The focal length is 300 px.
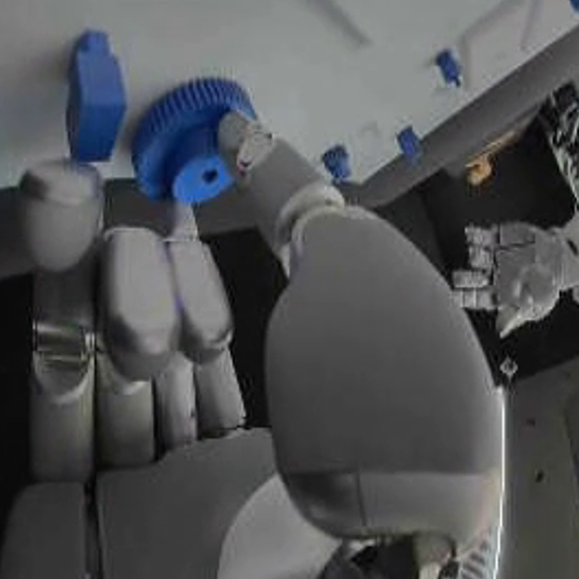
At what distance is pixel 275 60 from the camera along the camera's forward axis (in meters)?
0.111

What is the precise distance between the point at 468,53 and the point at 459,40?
1.6cm

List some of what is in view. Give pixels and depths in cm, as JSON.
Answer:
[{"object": "short blue block", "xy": [95, 99], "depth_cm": 5.3}, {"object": "gear", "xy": [185, 137], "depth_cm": 11.2}]

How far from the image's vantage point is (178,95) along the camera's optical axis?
3.81 inches

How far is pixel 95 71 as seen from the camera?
0.055 metres

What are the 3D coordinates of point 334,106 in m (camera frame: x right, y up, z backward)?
(0.030, 0.090, -0.170)

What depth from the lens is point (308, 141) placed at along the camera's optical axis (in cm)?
19.8

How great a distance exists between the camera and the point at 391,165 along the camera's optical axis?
0.407m

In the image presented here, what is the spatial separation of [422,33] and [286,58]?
0.085 meters

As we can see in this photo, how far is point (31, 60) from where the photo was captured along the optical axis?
0.054 m

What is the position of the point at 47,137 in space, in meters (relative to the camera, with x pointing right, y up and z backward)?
(-0.092, 0.046, -0.082)

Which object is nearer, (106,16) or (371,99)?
(106,16)

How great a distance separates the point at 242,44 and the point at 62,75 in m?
0.065

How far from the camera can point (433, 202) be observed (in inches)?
101.14

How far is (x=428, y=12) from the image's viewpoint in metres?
0.116

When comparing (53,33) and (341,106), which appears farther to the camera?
(341,106)

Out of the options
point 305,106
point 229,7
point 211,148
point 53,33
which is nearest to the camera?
point 53,33

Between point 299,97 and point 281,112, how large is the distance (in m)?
0.012
